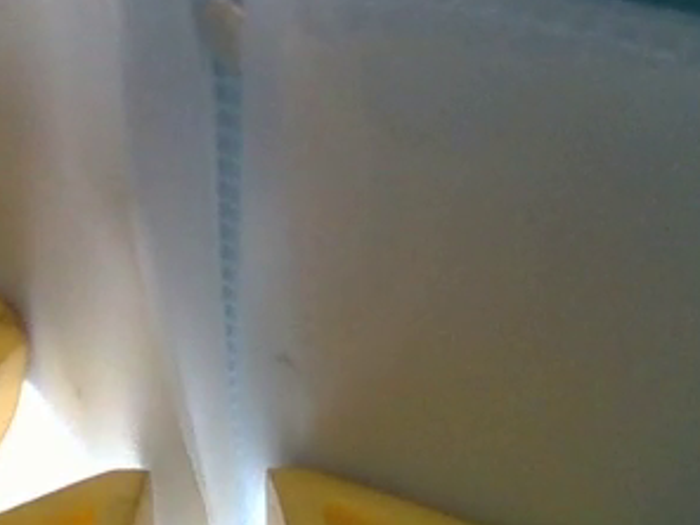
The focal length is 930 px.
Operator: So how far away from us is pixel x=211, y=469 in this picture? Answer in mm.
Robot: 103 millimetres
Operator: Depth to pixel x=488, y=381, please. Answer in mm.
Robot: 77 millimetres
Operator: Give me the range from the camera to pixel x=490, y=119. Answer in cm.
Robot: 6.6 centimetres
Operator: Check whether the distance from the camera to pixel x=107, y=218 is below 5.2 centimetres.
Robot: Nope
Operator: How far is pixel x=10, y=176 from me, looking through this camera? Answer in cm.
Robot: 9.6 centimetres
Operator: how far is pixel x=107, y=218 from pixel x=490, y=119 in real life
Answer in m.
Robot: 0.043 metres
